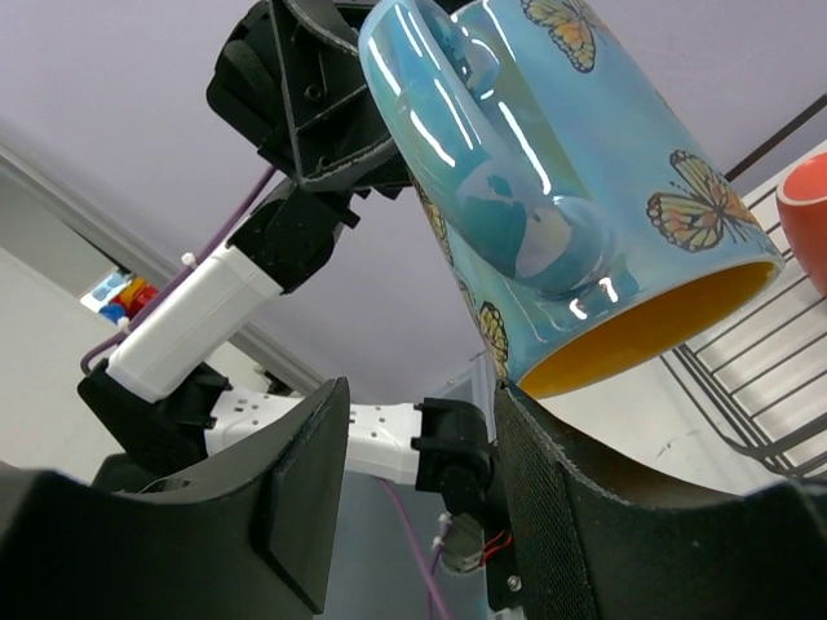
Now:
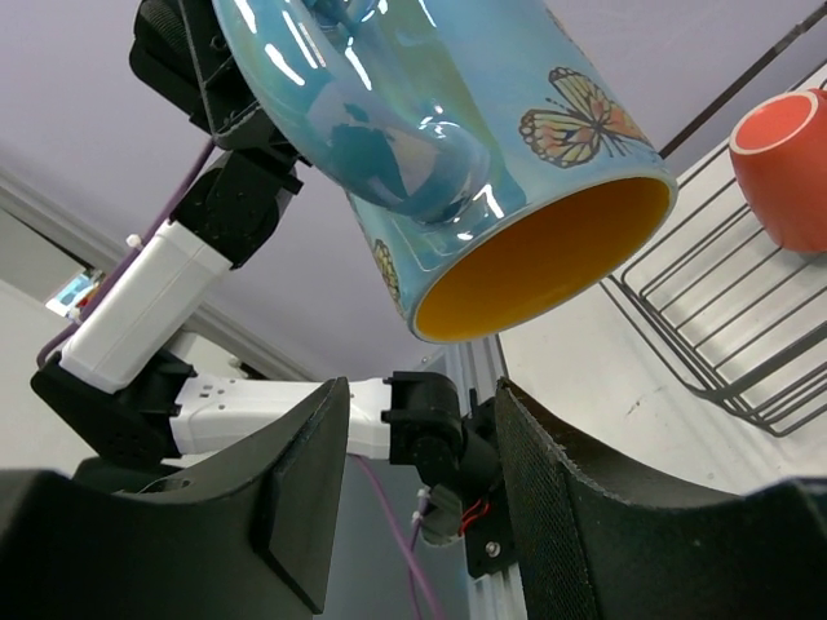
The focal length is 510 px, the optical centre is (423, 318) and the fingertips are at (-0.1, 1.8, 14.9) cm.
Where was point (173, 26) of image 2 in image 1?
[255, 67]
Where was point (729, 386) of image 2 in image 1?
[772, 444]
